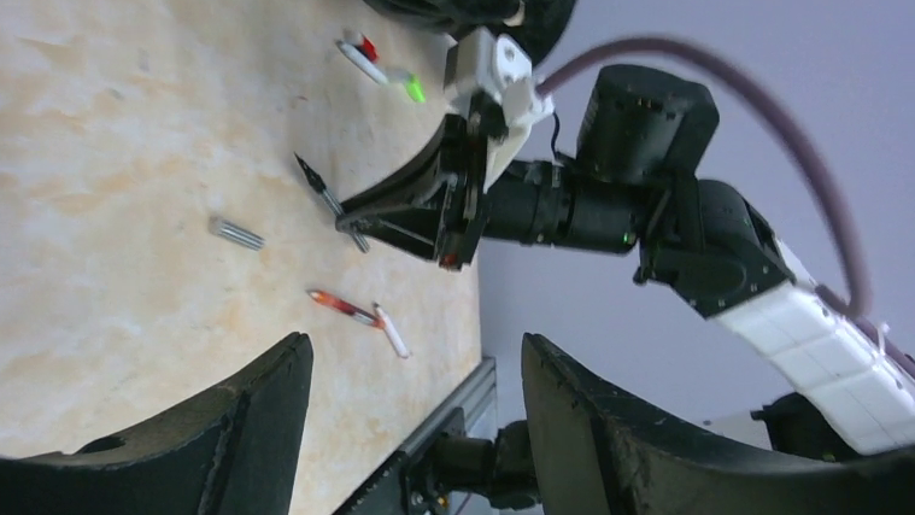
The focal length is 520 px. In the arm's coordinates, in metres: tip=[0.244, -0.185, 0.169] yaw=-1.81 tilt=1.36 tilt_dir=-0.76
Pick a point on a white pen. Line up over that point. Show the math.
White pen: pixel (379, 311)
Going straight down, the gripper lands at: (57, 343)
Gap right in the image ≈ 0.294 m
Gap up in the image ≈ 0.033 m
Image right, in the arm's axes = (cos(yaw), sin(yaw)) = (cos(-1.81), sin(-1.81)) = (-0.237, -0.972)
Image up, in the arm's axes = (-sin(yaw), cos(yaw)) = (0.972, -0.237)
Move = gap right · image right + gap up · image up = 0.294 · (-0.237, -0.972) + 0.033 · (0.972, -0.237) = (-0.038, -0.294) m
New position = tip + move = (0.244, -0.185) + (-0.038, -0.294) = (0.206, -0.479) m
Length of the move = √((-0.038)² + (-0.294)²) = 0.296 m
Lined up to begin with (within 0.02 m)? 0.296 ≥ 0.02, so no
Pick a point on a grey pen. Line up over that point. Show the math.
Grey pen: pixel (318, 186)
Going straight down, the gripper lands at: (57, 343)
Gap right in the image ≈ 0.180 m
Gap up in the image ≈ 0.119 m
Image right, in the arm's axes = (cos(yaw), sin(yaw)) = (cos(-1.81), sin(-1.81)) = (-0.237, -0.972)
Image up, in the arm's axes = (-sin(yaw), cos(yaw)) = (0.972, -0.237)
Move = gap right · image right + gap up · image up = 0.180 · (-0.237, -0.972) + 0.119 · (0.972, -0.237) = (0.073, -0.203) m
New position = tip + move = (0.244, -0.185) + (0.073, -0.203) = (0.317, -0.388) m
Length of the move = √(0.073² + (-0.203)²) = 0.216 m
Lined up to begin with (within 0.02 m)? 0.216 ≥ 0.02, so no
